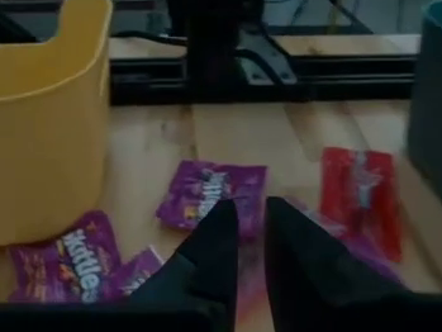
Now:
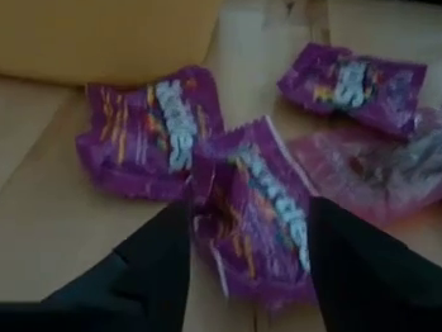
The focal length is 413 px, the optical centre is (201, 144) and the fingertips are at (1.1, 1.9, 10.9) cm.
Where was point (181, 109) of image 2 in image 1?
[86, 254]
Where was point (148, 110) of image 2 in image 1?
[60, 261]
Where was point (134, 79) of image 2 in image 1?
[46, 232]
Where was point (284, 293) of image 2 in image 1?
out of view
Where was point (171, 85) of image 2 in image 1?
[76, 235]
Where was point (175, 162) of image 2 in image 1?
[87, 299]
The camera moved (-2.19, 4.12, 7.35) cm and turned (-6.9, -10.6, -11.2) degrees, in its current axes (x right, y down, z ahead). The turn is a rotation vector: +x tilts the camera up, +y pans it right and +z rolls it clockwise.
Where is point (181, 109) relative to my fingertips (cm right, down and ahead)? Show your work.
Same point in image 1: (86, 254)
Lens distortion: small
Corrected for the turn = (86, 254) rotated by (6.9, 10.6, 11.2) degrees = (153, 184)
Shift in y = 184 - 109 = 75 px
Pixels from centre = 184 - 144 = 40 px
Depth = (focal length · move down - pixels from centre · move ahead) / shift = (413 · 4.12 - 40 · 7.35) / 75 = (1701.56 - 294) / 75 = 1407.56 / 75 = 18.8 cm
Right of the camera = (x - centre x) · depth / focal length = (181 - 201) · 18.8 / 413 = -0.9 cm
Down from the camera = (y - centre y) · depth / focal length = (109 - 144) · 18.8 / 413 = -1.6 cm
Offset = (right, down, depth) - fingertips = (-0.9, -1.6, 18.8) - (1.1, 1.9, 10.9) = (-2.0, -3.5, 7.9) cm
Between the fingers? no
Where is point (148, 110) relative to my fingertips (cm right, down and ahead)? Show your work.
Same point in image 1: (60, 261)
Lens distortion: small
Corrected for the turn = (60, 261) rotated by (6.9, 10.6, 11.2) degrees = (129, 185)
Shift in y = 185 - 110 = 75 px
Pixels from centre = 185 - 144 = 41 px
Depth = (focal length · move down - pixels from centre · move ahead) / shift = (413 · 4.12 - 41 · 7.35) / 75 = (1701.56 - 301.35) / 75 = 1400.21 / 75 = 18.7 cm
Right of the camera = (x - centre x) · depth / focal length = (148 - 201) · 18.7 / 413 = -2.4 cm
Down from the camera = (y - centre y) · depth / focal length = (110 - 144) · 18.7 / 413 = -1.5 cm
Offset = (right, down, depth) - fingertips = (-2.4, -1.5, 18.7) - (1.1, 1.9, 10.9) = (-3.5, -3.4, 7.8) cm
Between the fingers? no
